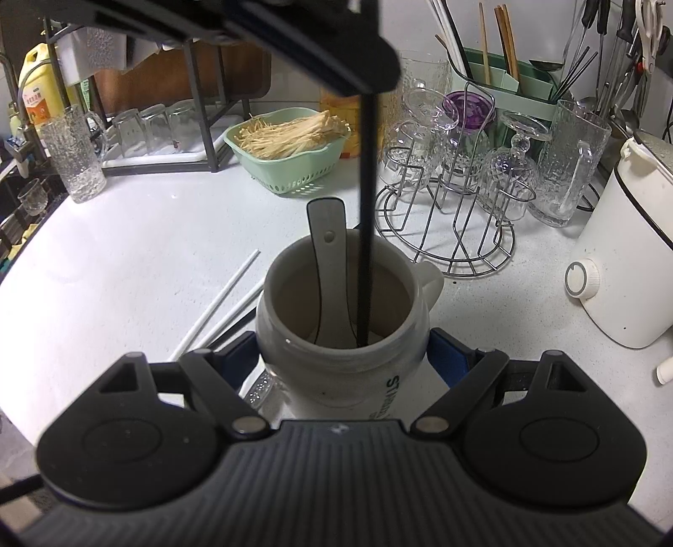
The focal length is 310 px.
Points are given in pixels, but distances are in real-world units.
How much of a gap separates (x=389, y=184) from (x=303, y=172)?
11.1 centimetres

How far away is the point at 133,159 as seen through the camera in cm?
42.9

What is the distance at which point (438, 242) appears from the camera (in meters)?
0.320

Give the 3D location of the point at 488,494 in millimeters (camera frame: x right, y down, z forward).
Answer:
(24, 38, 35)

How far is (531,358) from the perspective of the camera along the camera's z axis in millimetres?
227

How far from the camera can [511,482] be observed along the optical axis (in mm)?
36

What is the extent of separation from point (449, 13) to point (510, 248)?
0.289 metres

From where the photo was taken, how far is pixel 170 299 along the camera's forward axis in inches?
10.61

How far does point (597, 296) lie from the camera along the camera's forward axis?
0.233 m

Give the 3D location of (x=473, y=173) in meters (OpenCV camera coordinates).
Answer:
(0.149, -0.095, 0.315)

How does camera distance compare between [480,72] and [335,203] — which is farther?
[480,72]

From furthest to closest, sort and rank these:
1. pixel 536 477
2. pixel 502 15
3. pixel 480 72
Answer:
pixel 480 72 > pixel 502 15 > pixel 536 477

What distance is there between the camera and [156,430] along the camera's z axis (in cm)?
4.7

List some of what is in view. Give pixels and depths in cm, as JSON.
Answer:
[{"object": "white mug", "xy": [341, 378], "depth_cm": 10.1}, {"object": "table", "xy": [126, 253], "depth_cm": 31.1}, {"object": "grey-and-white spoon", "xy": [330, 269], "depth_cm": 12.9}]

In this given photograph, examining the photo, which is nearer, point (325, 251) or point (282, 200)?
point (325, 251)

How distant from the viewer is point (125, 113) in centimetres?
42.4

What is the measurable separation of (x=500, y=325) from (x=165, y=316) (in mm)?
311

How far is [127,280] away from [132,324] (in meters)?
0.063
